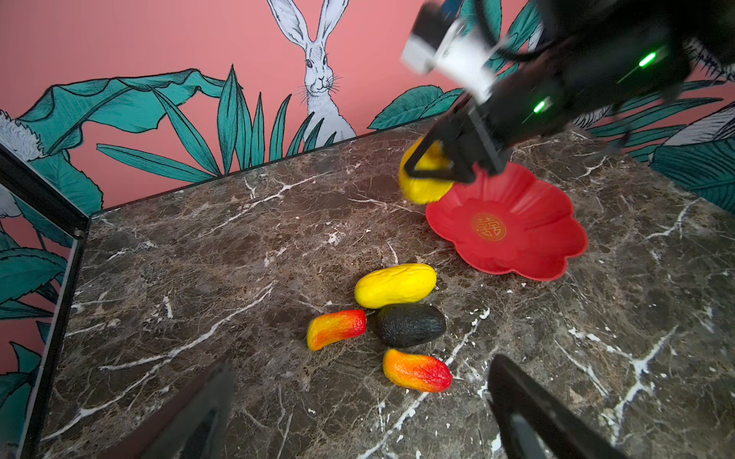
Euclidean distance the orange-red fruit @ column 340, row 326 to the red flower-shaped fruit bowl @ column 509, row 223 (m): 0.342
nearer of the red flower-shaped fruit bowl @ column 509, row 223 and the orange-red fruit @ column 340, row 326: orange-red fruit
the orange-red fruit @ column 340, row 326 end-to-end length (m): 0.079
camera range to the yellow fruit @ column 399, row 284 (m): 0.357
